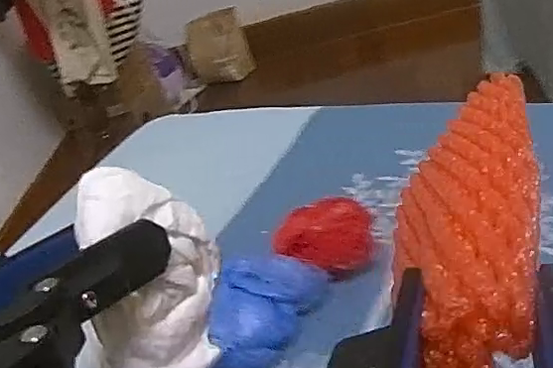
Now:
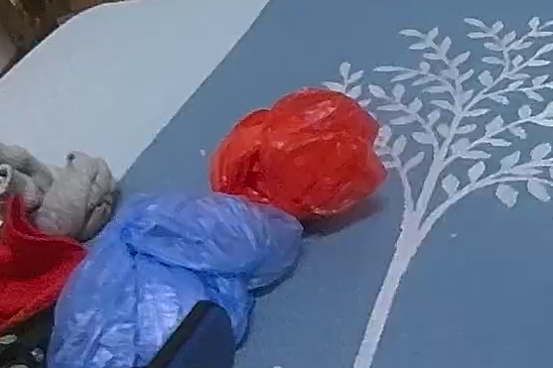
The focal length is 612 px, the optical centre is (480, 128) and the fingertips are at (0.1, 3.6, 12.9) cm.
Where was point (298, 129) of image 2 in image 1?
[327, 219]
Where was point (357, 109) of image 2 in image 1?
[363, 208]
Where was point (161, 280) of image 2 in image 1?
[249, 302]
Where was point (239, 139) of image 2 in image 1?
[290, 224]
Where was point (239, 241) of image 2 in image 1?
[293, 282]
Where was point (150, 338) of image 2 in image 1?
[243, 336]
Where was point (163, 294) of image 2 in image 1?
[251, 310]
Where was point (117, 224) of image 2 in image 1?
[222, 269]
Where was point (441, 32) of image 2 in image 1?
[424, 152]
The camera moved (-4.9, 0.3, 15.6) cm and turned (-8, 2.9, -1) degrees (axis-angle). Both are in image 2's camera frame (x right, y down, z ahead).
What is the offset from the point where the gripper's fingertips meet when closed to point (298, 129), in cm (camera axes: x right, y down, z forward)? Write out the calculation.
Same point in image 1: (327, 219)
Lens distortion: small
With the camera's turn undone = (327, 219) rotated by (8, -2.9, 1) degrees = (295, 131)
Parallax in x = 295 - 298 = -3 px, too small to triangulate
Estimated depth ≈ 21.2 cm
Right of the camera ≈ -6.5 cm
Down from the camera ≈ 0.0 cm
From the fingertips = (right, down, depth) - fingertips = (-6.5, 0.0, 21.2) - (0.1, 3.6, 12.9) = (-6.6, -3.6, 8.3) cm
If I closed now, would that point be between the fingertips? no
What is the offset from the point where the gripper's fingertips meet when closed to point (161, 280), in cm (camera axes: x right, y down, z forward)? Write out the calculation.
Same point in image 1: (249, 302)
Lens distortion: too large to triangulate
Estimated depth ≈ 17.8 cm
Right of the camera ≈ -10.6 cm
Down from the camera ≈ 5.0 cm
From the fingertips = (right, down, depth) - fingertips = (-10.6, 5.0, 17.8) - (0.1, 3.6, 12.9) = (-10.7, 1.4, 4.9) cm
If I closed now, would that point be between the fingertips? no
